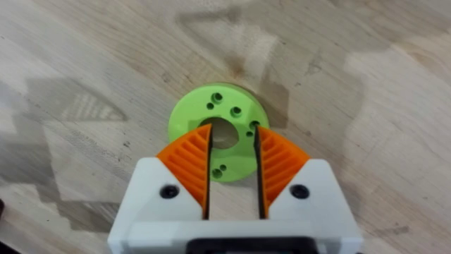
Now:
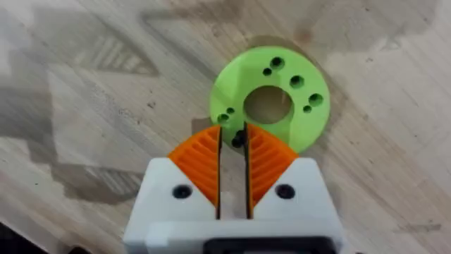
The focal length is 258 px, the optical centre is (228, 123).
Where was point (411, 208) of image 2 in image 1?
[374, 213]
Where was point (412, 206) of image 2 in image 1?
[375, 211]
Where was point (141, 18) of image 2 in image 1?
[106, 76]
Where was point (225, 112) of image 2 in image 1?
hidden
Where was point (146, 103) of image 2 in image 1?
[122, 143]
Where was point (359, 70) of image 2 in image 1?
[290, 94]
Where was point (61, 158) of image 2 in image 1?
[64, 196]
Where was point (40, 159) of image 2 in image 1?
[47, 199]
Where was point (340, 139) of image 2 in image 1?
hidden
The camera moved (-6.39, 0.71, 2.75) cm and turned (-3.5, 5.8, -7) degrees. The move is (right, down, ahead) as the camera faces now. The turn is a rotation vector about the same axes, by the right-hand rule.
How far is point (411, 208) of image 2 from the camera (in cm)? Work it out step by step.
In image 1: (374, 213)
Lens distortion: small
With the camera's turn undone = (374, 213) rotated by (3.5, -5.8, 7) degrees = (329, 206)
Disparity in x = 329 - 411 = -82 px
Pixels from centre = 329 - 228 = 101 px
Depth = (focal length * move right - pixels from centre * move ahead) / disparity = (258 * (-6.39) - 101 * 2.75) / (-82) = (-1648.62 - 277.75) / (-82) = -1926.37 / (-82) = 23.5 cm
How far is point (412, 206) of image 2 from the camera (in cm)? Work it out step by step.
In image 1: (375, 211)
Lens distortion: small
With the camera's turn undone = (375, 211) rotated by (3.5, -5.8, 7) degrees = (330, 205)
Disparity in x = 330 - 412 = -82 px
Pixels from centre = 330 - 228 = 102 px
Depth = (focal length * move right - pixels from centre * move ahead) / disparity = (258 * (-6.39) - 102 * 2.75) / (-82) = (-1648.62 - 280.5) / (-82) = -1929.12 / (-82) = 23.5 cm
